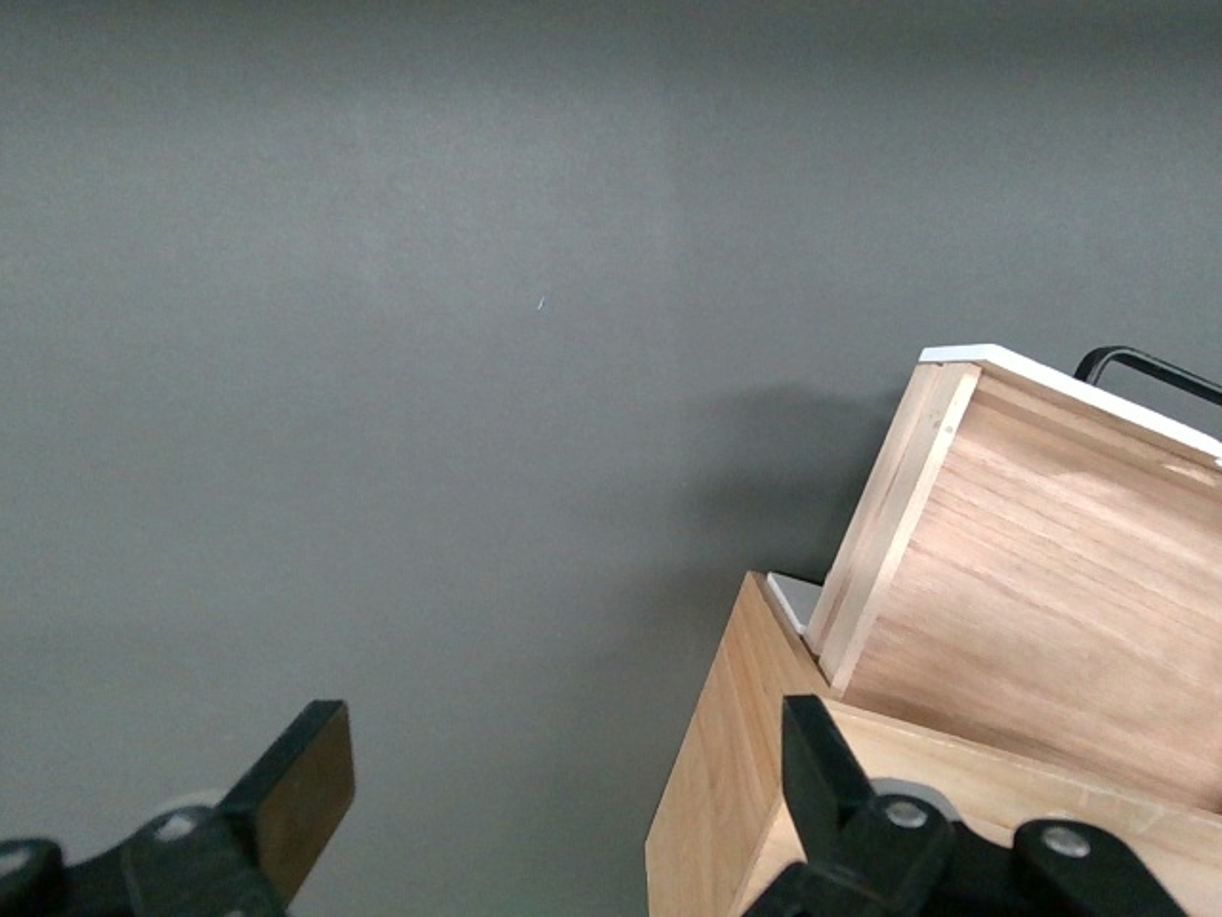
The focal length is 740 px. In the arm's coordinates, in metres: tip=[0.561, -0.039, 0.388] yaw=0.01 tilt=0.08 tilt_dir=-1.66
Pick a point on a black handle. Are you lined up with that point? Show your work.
Black handle: pixel (1131, 358)
Going straight down, the gripper lands at: (607, 459)
Gap right in the picture: about 0.295 m
Gap up in the picture: about 0.074 m
Picture right, in the arm's axes = (cos(yaw), sin(yaw)) = (cos(0.01), sin(0.01)) = (1.000, 0.010)
Picture up, in the arm's axes = (-sin(yaw), cos(yaw)) = (-0.010, 1.000)
Move = gap right * picture right + gap up * picture up = 0.295 * (1.000, 0.010) + 0.074 * (-0.010, 1.000) = (0.294, 0.077) m
Target = tip + move = (0.561, -0.039) + (0.294, 0.077) = (0.855, 0.038) m
Distance to move = sqrt(0.294^2 + 0.077^2) = 0.304 m
Lined up (within 0.02 m)? 0.304 >= 0.02, so no
